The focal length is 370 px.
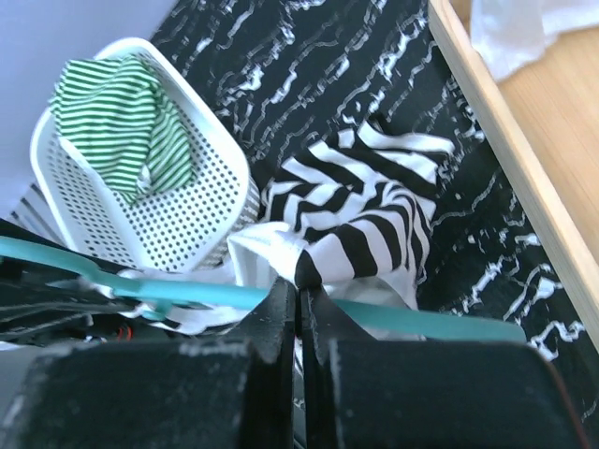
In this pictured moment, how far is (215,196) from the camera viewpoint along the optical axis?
490 millimetres

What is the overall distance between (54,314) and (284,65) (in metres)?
0.42

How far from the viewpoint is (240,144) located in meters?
0.50

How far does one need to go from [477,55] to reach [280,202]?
0.830 ft

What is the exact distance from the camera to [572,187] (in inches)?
13.95

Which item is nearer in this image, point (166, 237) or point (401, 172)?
point (401, 172)

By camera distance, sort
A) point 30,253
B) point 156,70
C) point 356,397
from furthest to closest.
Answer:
point 156,70 > point 30,253 > point 356,397

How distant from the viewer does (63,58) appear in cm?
55.0

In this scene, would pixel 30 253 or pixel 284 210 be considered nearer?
pixel 30 253

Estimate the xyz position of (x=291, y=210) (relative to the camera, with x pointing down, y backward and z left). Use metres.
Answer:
(-0.019, -0.400, 0.013)

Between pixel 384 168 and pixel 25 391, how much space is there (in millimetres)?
386

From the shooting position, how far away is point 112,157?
0.47 m

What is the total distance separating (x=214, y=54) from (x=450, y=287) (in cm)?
47.1

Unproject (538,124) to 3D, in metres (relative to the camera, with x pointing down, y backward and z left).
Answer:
(-0.108, -0.377, -0.244)

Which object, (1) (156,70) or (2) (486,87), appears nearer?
(2) (486,87)

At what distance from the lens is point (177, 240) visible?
1.628ft

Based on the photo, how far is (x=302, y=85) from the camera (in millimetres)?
491

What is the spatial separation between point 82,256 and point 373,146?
291 millimetres

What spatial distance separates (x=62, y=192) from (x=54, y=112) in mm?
107

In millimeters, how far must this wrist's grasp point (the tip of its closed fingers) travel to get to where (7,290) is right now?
147

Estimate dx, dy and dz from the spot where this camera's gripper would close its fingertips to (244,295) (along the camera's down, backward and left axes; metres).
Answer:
(0.012, -0.026, 0.026)

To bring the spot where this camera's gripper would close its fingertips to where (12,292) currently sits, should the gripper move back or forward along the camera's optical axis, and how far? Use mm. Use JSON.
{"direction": "forward", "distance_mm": 30}

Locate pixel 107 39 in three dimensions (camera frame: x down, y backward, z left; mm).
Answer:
(-302, -579, 313)

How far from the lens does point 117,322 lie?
1.534 ft

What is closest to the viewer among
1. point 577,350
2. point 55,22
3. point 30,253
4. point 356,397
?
point 356,397

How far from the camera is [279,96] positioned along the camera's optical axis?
499 millimetres

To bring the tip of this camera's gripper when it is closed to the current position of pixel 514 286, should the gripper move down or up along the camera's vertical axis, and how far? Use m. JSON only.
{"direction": "down", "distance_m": 0.038}
